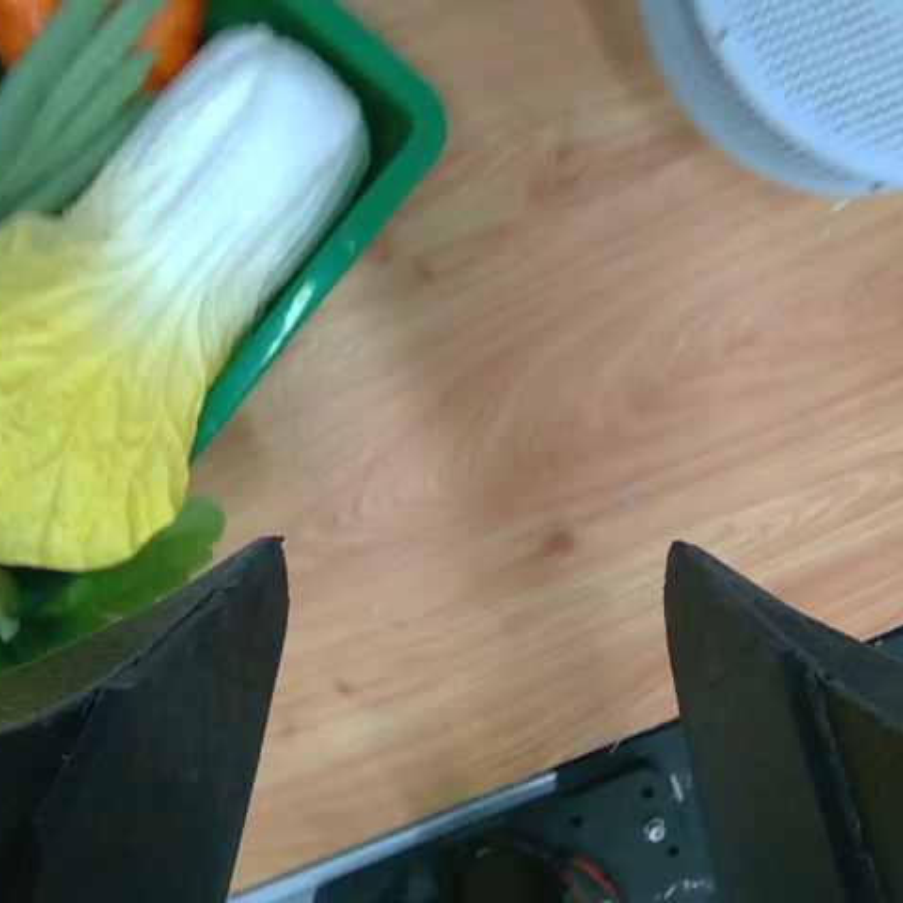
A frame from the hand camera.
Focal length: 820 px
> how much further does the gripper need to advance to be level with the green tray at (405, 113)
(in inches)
7.7 in.
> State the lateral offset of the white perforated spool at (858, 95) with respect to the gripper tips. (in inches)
Right: 5.3 in.
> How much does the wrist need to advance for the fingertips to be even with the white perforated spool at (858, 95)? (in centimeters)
20.1 cm.
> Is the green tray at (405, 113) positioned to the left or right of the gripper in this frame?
Left.
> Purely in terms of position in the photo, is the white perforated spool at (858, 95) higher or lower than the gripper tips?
Higher.
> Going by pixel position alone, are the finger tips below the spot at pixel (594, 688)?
No.
